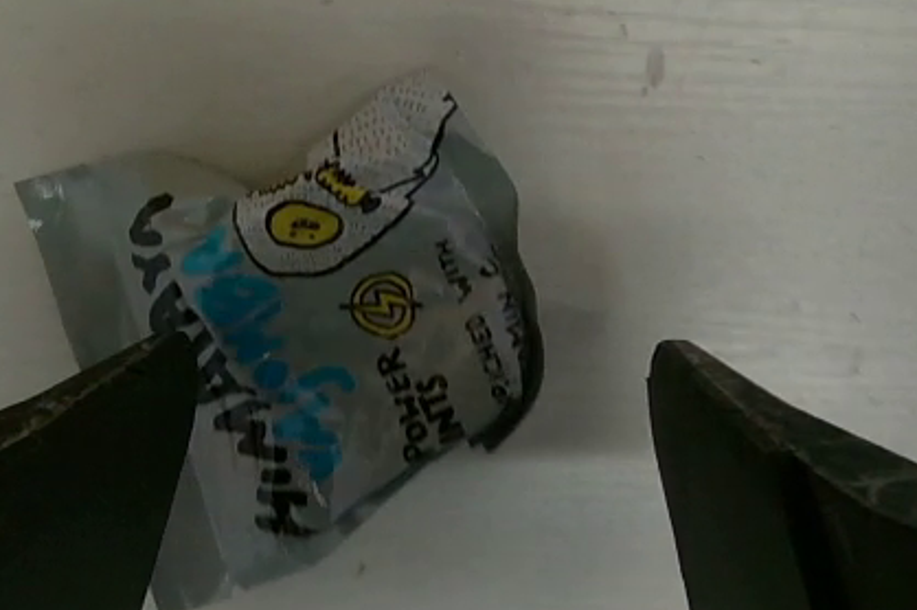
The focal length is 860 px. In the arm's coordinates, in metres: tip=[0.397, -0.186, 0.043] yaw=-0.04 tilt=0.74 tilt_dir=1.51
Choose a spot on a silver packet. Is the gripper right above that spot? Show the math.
Silver packet: at (323, 352)
Spot straight below the gripper: (418, 350)
Error right in the picture ≈ -0.018 m
Error up in the picture ≈ -0.001 m
Picture right, in the arm's axes = (cos(yaw), sin(yaw)) = (cos(-0.04), sin(-0.04)) = (0.999, -0.040)
Picture up, in the arm's axes = (-sin(yaw), cos(yaw)) = (0.040, 0.999)
Move = error right × picture right + error up × picture up = -0.018 × (0.999, -0.040) + (-0.001) × (0.040, 0.999) = (-0.018, 0.000) m
New position = tip + move = (0.397, -0.186) + (-0.018, 0.000) = (0.379, -0.186) m
Length of the move = √((-0.018)² + 0.000²) = 0.018 m
Lined up (within 0.02 m)? 0.018 < 0.02, so yes
